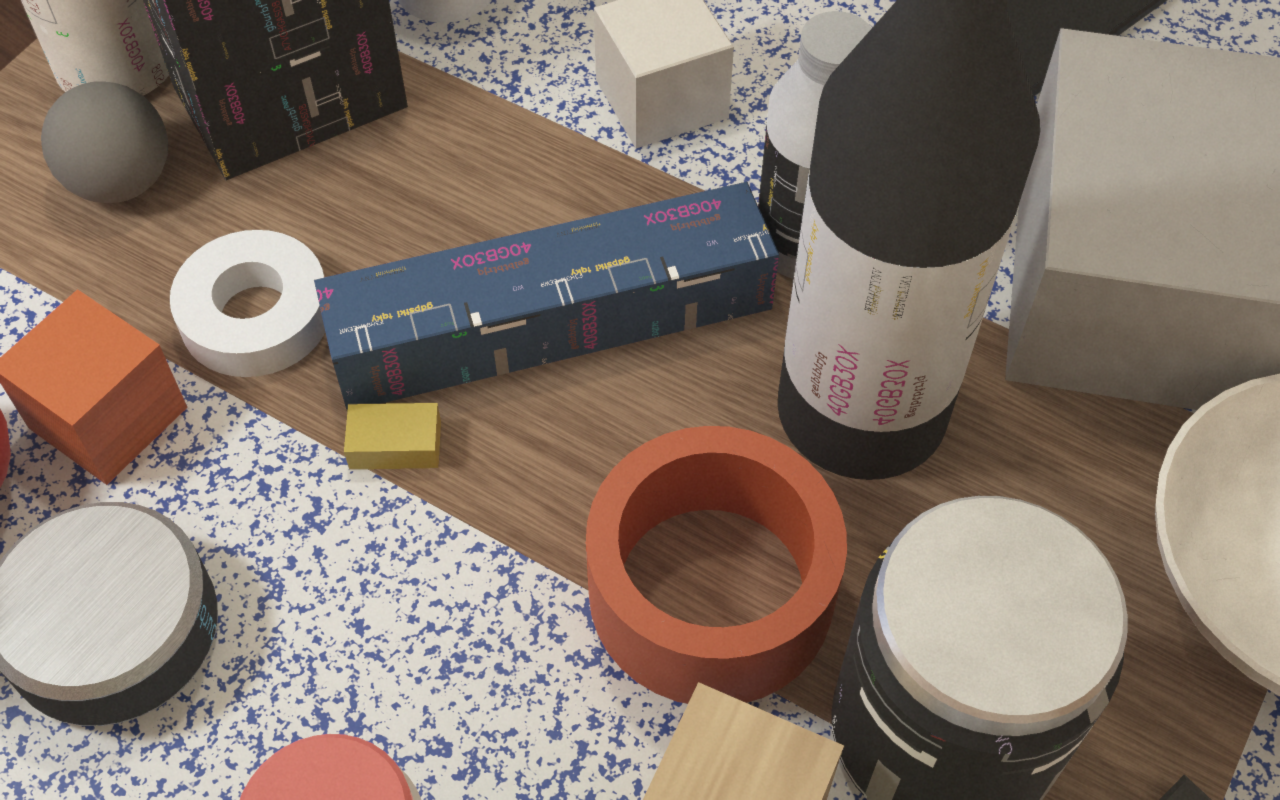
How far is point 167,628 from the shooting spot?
59.9 cm

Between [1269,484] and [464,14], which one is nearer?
[1269,484]

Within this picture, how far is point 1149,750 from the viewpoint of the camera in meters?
0.610

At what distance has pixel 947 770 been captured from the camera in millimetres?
530

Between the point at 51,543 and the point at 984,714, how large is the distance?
366 mm

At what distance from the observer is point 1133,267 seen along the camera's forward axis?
0.633 metres

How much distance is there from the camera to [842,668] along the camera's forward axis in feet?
1.916

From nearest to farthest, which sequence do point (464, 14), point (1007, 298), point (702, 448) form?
1. point (702, 448)
2. point (1007, 298)
3. point (464, 14)

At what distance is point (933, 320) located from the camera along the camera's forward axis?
0.577 meters

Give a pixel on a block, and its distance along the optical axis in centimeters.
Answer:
[91,386], 64.2 centimeters

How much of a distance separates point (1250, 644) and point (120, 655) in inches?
17.41

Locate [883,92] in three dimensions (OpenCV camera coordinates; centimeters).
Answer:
(7.9, -9.9, 50.7)

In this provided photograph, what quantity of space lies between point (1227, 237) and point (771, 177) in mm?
192

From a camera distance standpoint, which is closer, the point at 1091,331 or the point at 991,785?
the point at 991,785

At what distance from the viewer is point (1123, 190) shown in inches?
25.76

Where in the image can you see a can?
[104,613]

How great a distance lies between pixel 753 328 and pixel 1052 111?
16.3 centimetres

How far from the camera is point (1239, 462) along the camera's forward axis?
662 millimetres

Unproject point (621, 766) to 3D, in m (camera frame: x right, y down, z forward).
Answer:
(-0.007, 0.142, 0.607)
